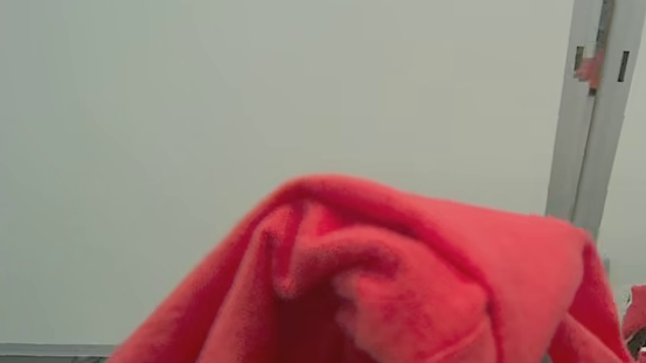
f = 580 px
The camera sees pixel (x=569, y=188) at a depth of 717 millimetres.
The camera sees pixel (x=439, y=75) at a depth of 693 millimetres.
The camera sees pixel (x=255, y=88) at a depth of 730 millimetres.
The camera sees pixel (x=615, y=161) at a depth of 691 millimetres.
The camera sees pixel (x=304, y=156) at a depth of 749 millimetres.
The camera sees pixel (x=54, y=36) at a depth of 742 millimetres.
The direct distance between pixel (x=54, y=36) and pixel (x=255, y=88) works out to 223 millimetres.
